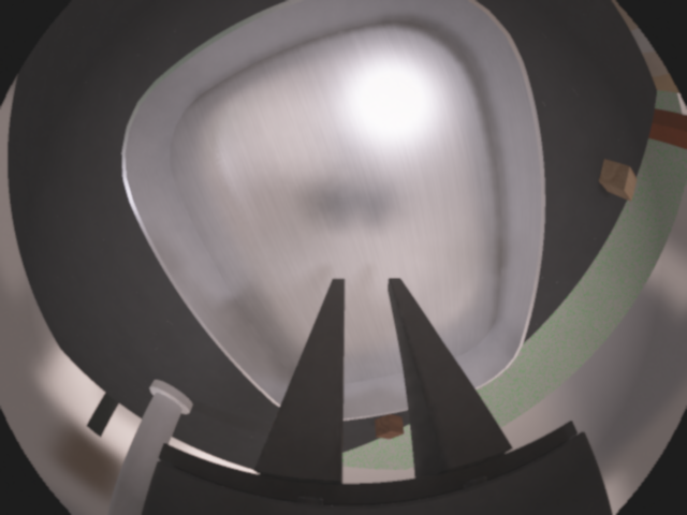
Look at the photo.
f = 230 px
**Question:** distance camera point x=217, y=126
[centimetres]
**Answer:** Approximately 11.9 cm

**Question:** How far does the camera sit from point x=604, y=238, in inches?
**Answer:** Approximately 5.8 in

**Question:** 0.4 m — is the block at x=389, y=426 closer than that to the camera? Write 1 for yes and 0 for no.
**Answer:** 1

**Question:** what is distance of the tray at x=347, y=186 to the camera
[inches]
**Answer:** Approximately 5.5 in

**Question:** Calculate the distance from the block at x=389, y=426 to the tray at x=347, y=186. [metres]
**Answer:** Approximately 0.313 m

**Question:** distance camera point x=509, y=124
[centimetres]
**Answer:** Approximately 9.5 cm

